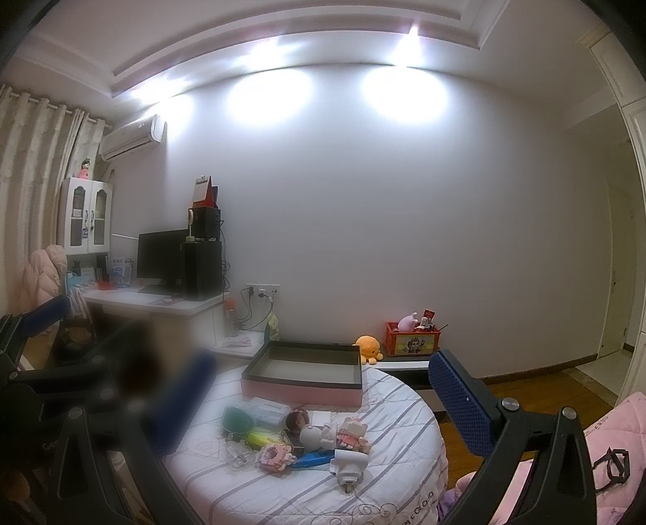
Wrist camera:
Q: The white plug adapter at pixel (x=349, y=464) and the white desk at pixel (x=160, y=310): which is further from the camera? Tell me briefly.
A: The white desk is farther.
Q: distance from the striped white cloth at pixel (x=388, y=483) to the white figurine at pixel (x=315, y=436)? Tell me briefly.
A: 0.15 m
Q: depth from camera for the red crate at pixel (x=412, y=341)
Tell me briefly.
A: Around 1.43 m.
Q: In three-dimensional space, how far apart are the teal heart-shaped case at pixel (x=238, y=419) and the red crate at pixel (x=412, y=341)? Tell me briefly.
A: Estimated: 1.28 m.
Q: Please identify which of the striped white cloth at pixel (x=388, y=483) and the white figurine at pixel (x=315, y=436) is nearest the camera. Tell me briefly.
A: It's the striped white cloth.
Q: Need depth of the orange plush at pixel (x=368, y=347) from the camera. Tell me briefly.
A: It's roughly 1.37 m from the lens.
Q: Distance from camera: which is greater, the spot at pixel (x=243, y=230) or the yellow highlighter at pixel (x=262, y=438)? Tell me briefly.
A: The spot at pixel (x=243, y=230) is further away.
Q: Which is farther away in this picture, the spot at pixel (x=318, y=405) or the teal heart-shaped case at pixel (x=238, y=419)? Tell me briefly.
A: I'd go with the spot at pixel (x=318, y=405).
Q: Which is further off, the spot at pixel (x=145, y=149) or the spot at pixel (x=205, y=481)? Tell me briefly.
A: Probably the spot at pixel (x=145, y=149).
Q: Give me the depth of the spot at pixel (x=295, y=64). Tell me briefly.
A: Estimated at 1.61 m.
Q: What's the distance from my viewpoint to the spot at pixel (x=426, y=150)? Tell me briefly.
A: 1.58 m from the camera.
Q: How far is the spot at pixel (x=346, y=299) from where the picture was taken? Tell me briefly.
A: Depth: 1.67 m.
